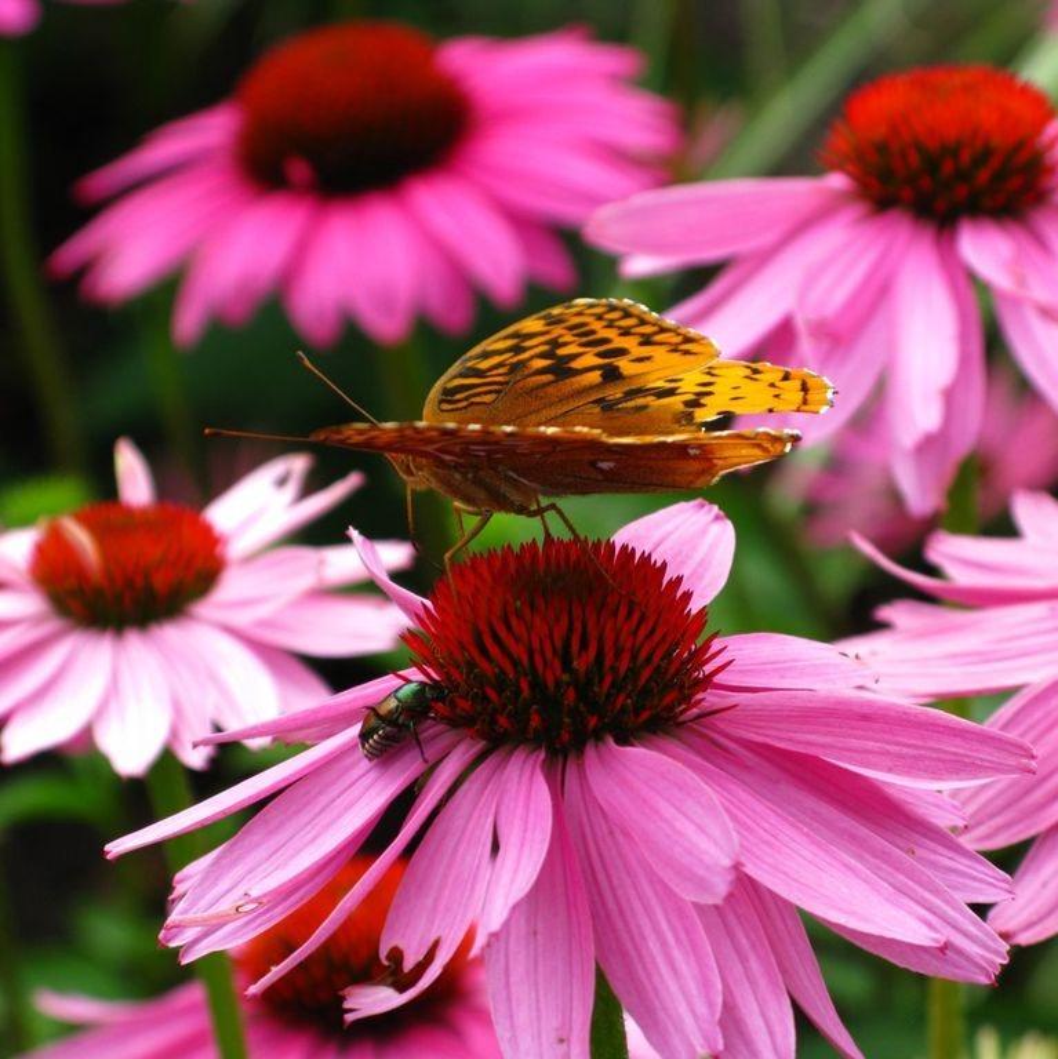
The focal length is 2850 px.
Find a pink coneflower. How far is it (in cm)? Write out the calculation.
Pixel: (620, 804)
Opposite edges: (123, 839), (1020, 770)
Apparent span = √((1020 - 123)² + (839 - 770)²) = 900 px
Real span ≈ 9.0 cm
Depth = focal length · real span / apparent span = 2850 · 9.0 / 900 = 28.5 cm
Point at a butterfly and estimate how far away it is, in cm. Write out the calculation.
Pixel: (586, 414)
Opposite edges: (309, 439), (826, 381)
Apparent span = √((826 - 309)² + (439 - 381)²) = 520 px
Real span ≈ 5.9 cm
Depth = focal length · real span / apparent span = 2850 · 5.9 / 520 = 32.3 cm
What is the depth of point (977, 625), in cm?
33.7
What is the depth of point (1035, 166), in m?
0.421
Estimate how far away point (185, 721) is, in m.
0.373
